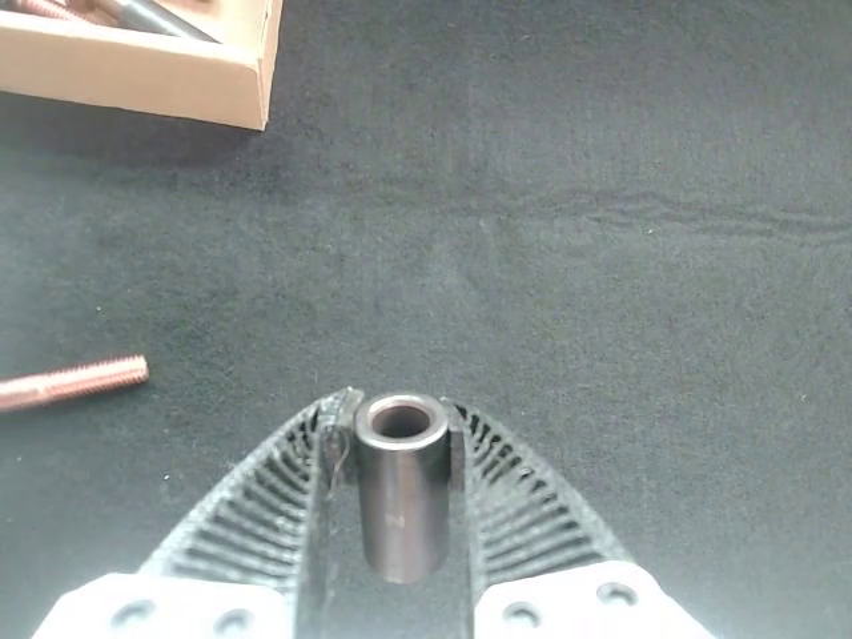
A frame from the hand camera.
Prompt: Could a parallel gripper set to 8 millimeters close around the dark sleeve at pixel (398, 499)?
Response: nope

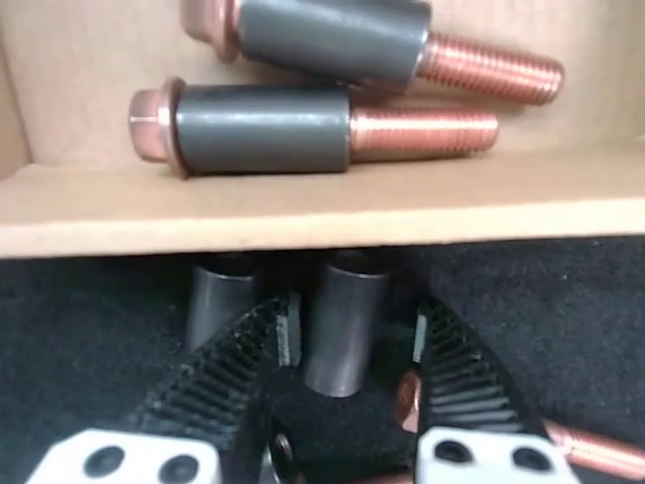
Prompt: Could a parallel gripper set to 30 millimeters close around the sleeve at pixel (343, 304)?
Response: yep

